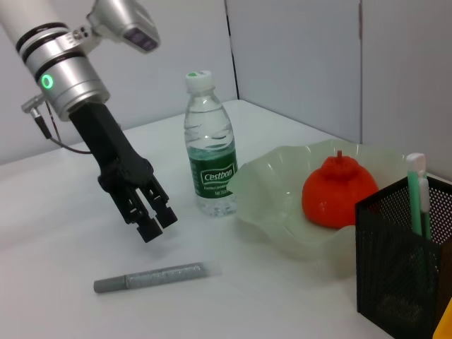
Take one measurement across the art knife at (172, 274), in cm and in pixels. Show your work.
Physical size ≈ 12.7 cm
Opposite edges: (94, 288), (217, 267)
Size in the image = √((217 - 94)² + (288 - 267)²) = 125 px
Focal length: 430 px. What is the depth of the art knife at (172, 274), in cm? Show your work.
Depth = focal length · physical size / size in the image = 430 · 12.7 / 125 = 43.7 cm
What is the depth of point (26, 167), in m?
0.79
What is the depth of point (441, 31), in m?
0.49
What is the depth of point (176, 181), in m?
0.66
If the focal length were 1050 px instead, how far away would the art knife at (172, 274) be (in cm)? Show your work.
Depth = focal length · physical size / size in the image = 1050 · 12.7 / 125 = 106.7 cm
